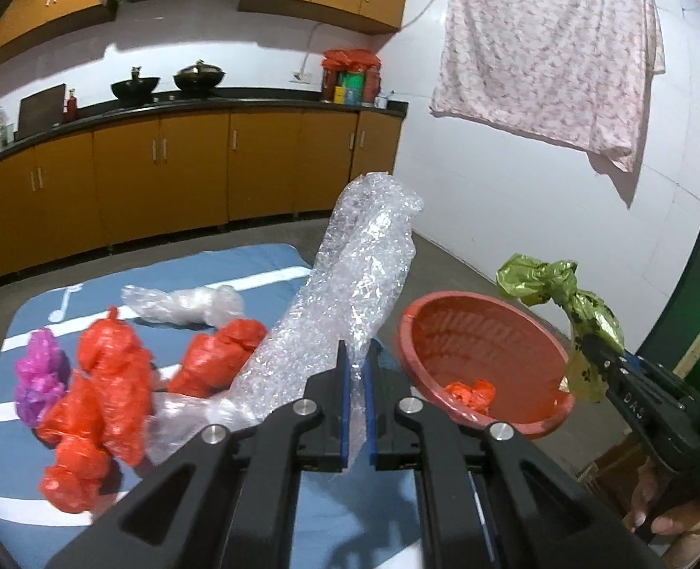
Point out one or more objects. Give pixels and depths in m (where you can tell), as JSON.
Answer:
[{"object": "clear plastic wad", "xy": [185, 303]}, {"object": "blue mat", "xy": [244, 267], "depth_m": 0.450}, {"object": "purple bag", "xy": [40, 376]}]

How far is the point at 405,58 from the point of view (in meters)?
1.603

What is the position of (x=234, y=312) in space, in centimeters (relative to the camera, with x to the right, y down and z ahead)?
(-12.0, 3.0, 29.0)

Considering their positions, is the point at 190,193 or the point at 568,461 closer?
the point at 568,461

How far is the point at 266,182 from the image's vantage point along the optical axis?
1578 millimetres

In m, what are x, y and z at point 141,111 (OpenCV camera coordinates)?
(-1.010, -0.819, 0.962)

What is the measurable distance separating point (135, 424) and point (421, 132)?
6.525ft

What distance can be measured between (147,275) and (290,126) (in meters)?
1.370

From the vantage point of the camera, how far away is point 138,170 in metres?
1.117

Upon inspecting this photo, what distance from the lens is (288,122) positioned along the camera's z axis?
143.5cm

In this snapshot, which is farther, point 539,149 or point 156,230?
point 156,230

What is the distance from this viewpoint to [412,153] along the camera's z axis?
181.6cm

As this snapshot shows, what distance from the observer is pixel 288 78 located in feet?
5.638

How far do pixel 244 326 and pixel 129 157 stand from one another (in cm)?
142.8

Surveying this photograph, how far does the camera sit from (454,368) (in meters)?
0.523

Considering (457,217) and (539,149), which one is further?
(457,217)

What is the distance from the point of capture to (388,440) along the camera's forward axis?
6.6cm

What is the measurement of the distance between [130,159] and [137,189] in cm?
17.1
